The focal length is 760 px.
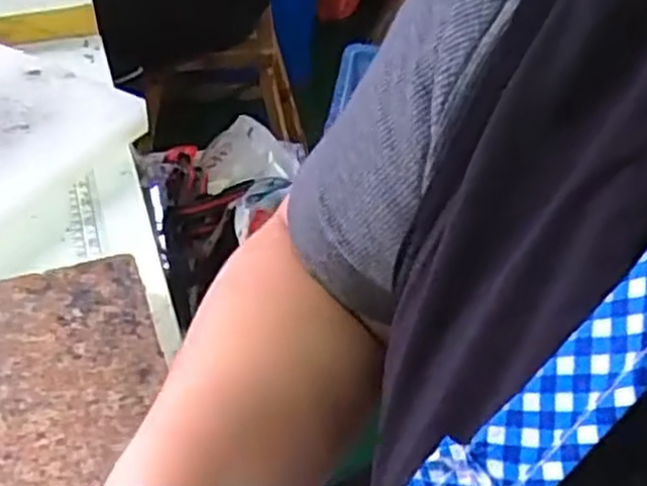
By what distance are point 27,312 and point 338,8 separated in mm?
1708

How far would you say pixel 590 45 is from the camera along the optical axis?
192 mm

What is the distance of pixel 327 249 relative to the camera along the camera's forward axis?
0.323 m

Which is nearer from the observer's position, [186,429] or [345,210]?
[186,429]

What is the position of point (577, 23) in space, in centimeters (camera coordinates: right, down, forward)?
(6.2, -5.3, 19.4)

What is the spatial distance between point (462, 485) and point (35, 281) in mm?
376

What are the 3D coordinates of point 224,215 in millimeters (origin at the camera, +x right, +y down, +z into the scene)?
(-119, -31, 905)

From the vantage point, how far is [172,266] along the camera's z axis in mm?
918

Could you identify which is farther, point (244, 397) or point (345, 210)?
point (345, 210)

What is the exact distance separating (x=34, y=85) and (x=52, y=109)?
0.132 feet

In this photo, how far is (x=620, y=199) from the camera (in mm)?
176

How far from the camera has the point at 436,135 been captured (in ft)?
0.742

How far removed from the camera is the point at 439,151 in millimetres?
227

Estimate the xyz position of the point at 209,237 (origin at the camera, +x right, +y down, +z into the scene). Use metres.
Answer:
(-0.141, -0.005, 0.924)

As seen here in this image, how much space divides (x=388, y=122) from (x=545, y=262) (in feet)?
0.302

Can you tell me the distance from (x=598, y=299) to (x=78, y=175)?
1.683 feet

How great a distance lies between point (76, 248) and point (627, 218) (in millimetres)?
458

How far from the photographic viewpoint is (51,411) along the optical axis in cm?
41.1

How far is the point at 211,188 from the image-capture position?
1004 millimetres

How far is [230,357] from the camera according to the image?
0.942 feet
